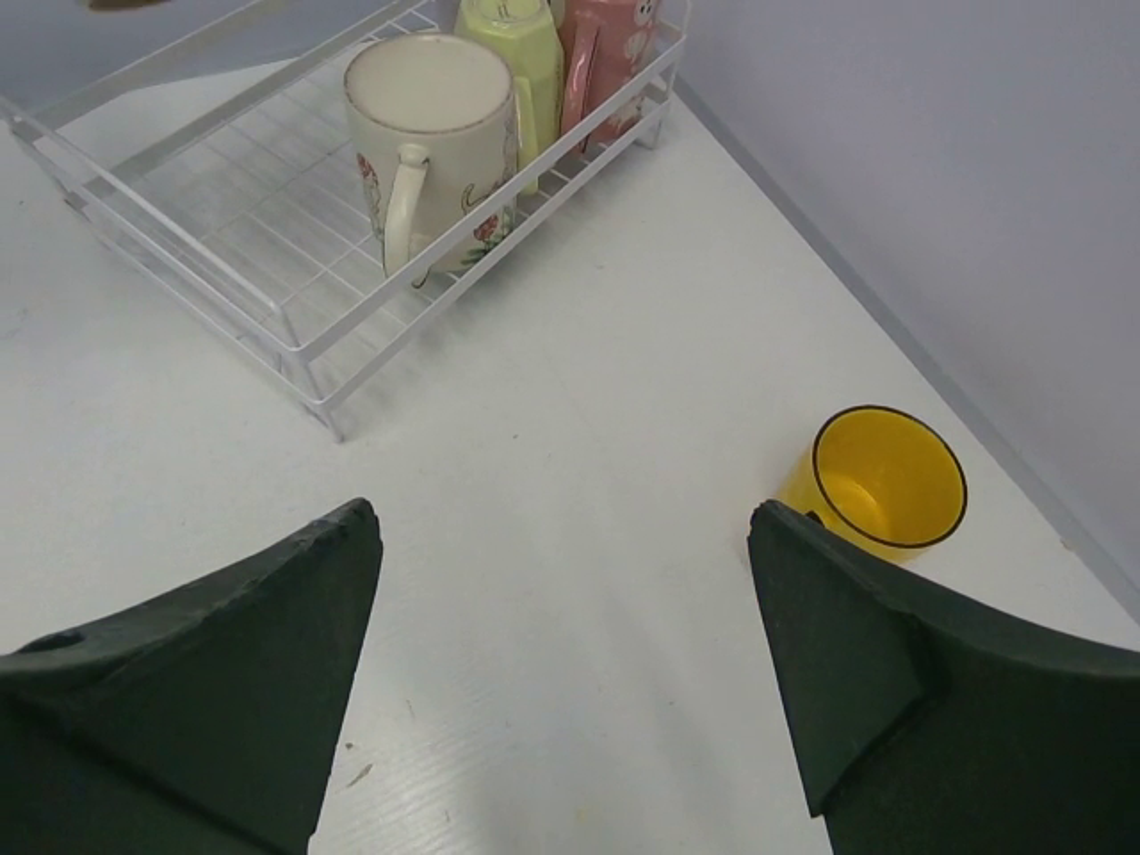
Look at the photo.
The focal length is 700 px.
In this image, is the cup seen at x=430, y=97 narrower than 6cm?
No.
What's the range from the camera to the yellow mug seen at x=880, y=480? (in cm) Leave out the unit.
44.2
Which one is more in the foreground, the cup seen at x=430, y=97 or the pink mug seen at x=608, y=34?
cup
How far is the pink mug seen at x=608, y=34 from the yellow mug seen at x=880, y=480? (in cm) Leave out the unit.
35.5
